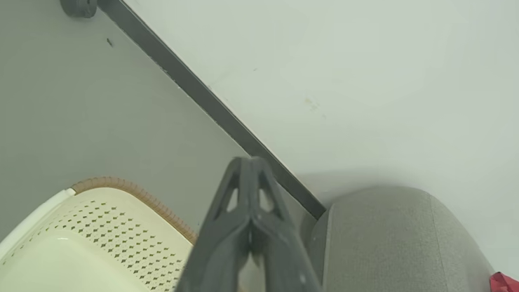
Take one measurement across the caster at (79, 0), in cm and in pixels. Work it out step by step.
Real span ≈ 6.4 cm
Endpoints: (59, 0), (96, 0)
Span in the image = 96 - 59 = 37 px
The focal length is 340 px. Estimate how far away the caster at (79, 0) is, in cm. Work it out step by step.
Distance = focal length * real span / span in the image = 340 * 6.4 / 37 = 58.8 cm
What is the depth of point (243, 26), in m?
0.641
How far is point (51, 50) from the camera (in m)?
0.564
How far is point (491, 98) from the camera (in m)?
0.617
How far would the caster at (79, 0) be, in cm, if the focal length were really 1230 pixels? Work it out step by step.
Distance = focal length * real span / span in the image = 1230 * 6.4 / 37 = 212.8 cm
